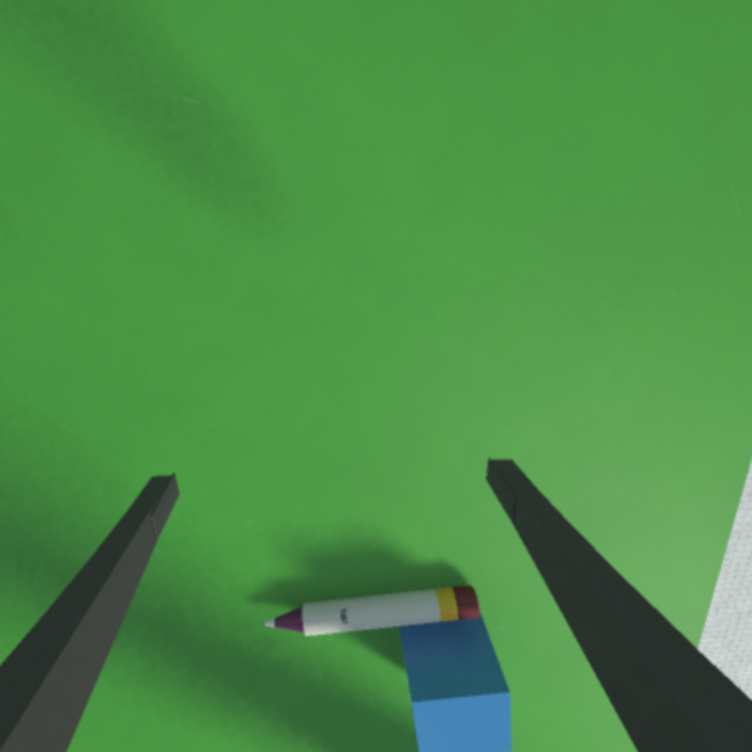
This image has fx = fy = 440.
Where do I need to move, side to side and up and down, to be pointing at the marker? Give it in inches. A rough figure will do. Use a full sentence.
The alignment correction needed for the marker in the gripper's frame is 1 inch right and 5 inches down.
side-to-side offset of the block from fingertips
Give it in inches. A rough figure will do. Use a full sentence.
Centering the tool tip on the block calls for a sideways translation of 2 inches right.
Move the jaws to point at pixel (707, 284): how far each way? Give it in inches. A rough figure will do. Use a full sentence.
Lining the jaws up with pixel (707, 284) requires a translation of 6 inches right and 2 inches up.
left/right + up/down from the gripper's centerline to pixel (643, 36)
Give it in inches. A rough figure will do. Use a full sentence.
The alignment correction needed for pixel (643, 36) in the gripper's frame is 4 inches right and 5 inches up.
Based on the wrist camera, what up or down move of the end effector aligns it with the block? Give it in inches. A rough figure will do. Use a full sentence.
The gripper's vertical error to the block, expressed in its own frame, is 5 inches down.
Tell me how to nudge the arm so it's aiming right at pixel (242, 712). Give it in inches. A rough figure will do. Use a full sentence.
To point right at pixel (242, 712), I need to shift 2 inches left and 9 inches down.
